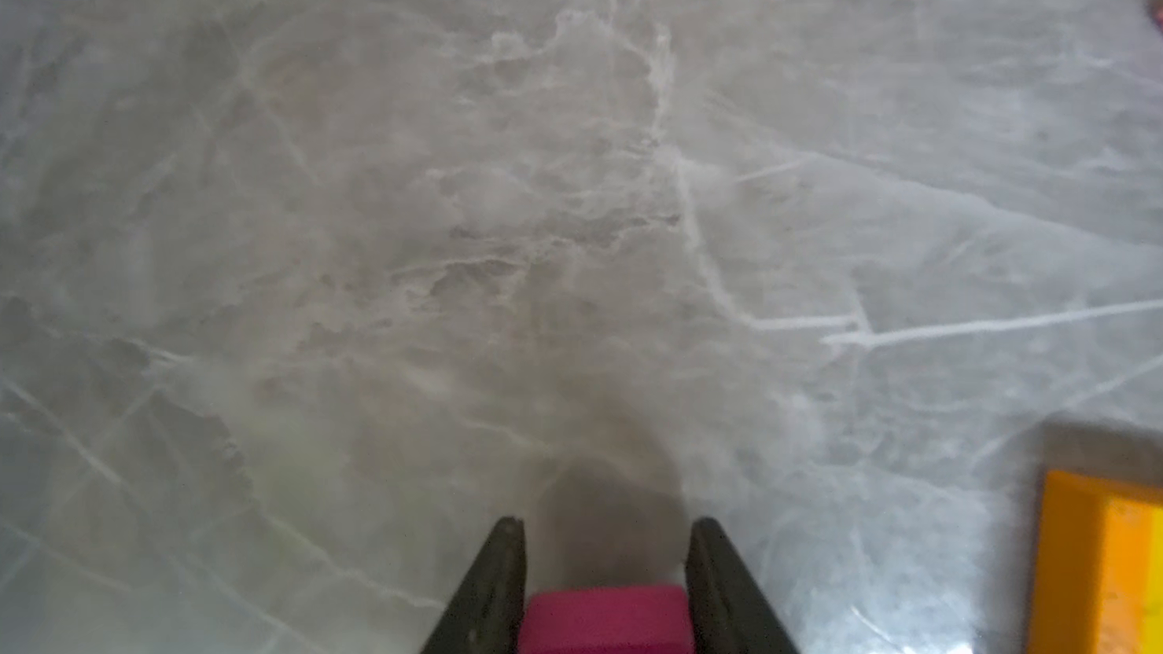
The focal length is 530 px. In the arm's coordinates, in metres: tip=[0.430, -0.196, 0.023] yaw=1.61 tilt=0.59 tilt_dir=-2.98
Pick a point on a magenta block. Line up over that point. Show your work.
Magenta block: at (607, 645)
Going straight down, the gripper lands at: (606, 535)
Offset right in the picture ≈ 0.002 m
Offset up in the picture ≈ -0.009 m
Picture right, in the arm's axes = (cos(yaw), sin(yaw)) = (cos(1.61), sin(1.61)) = (-0.039, 0.999)
Picture up, in the arm's axes = (-sin(yaw), cos(yaw)) = (-0.999, -0.039)
Move = offset right * picture right + offset up * picture up = 0.002 * (-0.039, 0.999) + (-0.009) * (-0.999, -0.039) = (0.009, 0.002) m
Target = tip + move = (0.430, -0.196) + (0.009, 0.002) = (0.439, -0.194) m
Distance to move = sqrt(0.009^2 + 0.002^2) = 0.009 m
Lined up already (within 0.02 m)? 0.009 < 0.02, so yes
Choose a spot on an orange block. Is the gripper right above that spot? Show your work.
Orange block: at (1158, 613)
Going straight down, the gripper lands at: (606, 535)
Offset right in the picture ≈ 0.089 m
Offset up in the picture ≈ -0.005 m
Picture right, in the arm's axes = (cos(yaw), sin(yaw)) = (cos(1.61), sin(1.61)) = (-0.039, 0.999)
Picture up, in the arm's axes = (-sin(yaw), cos(yaw)) = (-0.999, -0.039)
Move = offset right * picture right + offset up * picture up = 0.089 * (-0.039, 0.999) + (-0.005) * (-0.999, -0.039) = (0.002, 0.089) m
Target = tip + move = (0.430, -0.196) + (0.002, 0.089) = (0.432, -0.107) m
Distance to move = sqrt(0.002^2 + 0.089^2) = 0.089 m
Lined up (within 0.02 m)? 0.089 >= 0.02, so no
